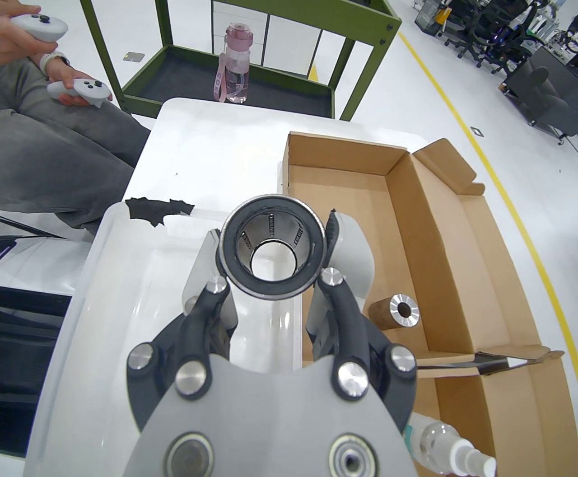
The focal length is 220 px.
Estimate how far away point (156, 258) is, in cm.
29.2
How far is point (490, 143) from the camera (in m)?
1.783
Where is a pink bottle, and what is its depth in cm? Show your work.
Pixel: (235, 63)
Edge pixels: (218, 61), (249, 64)
Size in the image = sqrt((249 - 218)**2 + (64 - 61)**2) = 31 px
Real size ~ 10.0 cm
Distance from the camera = focal length * real size / size in the image = 220 * 10.0 / 31 = 71.0 cm
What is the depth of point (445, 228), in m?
0.314
